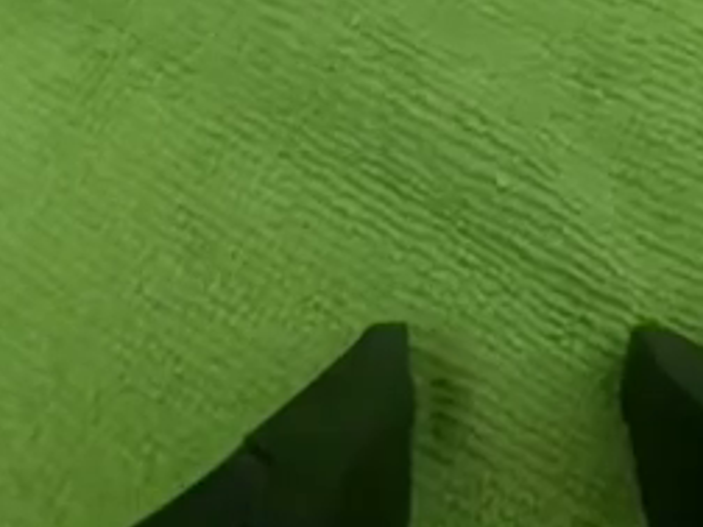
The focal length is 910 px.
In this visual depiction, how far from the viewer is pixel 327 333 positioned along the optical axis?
0.374 ft

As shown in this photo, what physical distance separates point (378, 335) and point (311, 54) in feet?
0.13

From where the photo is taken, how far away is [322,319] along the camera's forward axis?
11.4 centimetres

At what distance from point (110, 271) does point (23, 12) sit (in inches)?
1.61

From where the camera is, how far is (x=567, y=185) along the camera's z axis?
0.11 meters

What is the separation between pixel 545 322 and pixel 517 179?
1.9cm

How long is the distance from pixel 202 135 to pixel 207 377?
0.03m

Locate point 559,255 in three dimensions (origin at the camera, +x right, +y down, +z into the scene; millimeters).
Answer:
(26, -1, 112)

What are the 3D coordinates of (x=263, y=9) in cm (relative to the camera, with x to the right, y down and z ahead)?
(-1.2, -3.5, 12.3)

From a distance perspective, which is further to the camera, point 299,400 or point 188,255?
point 188,255

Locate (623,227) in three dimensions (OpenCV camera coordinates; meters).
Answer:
(0.035, -0.005, 0.112)

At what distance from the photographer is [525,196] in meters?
0.11

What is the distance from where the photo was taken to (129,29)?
0.413 ft

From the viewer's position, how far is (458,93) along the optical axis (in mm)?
116

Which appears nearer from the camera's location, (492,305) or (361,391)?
(361,391)

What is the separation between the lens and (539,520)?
10.6 cm

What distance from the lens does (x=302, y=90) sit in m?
0.12

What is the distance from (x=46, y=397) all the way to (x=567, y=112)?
0.07m

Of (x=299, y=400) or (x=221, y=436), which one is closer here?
(x=299, y=400)

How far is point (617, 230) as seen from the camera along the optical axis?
0.11 meters

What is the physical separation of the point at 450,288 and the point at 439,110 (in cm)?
2.3
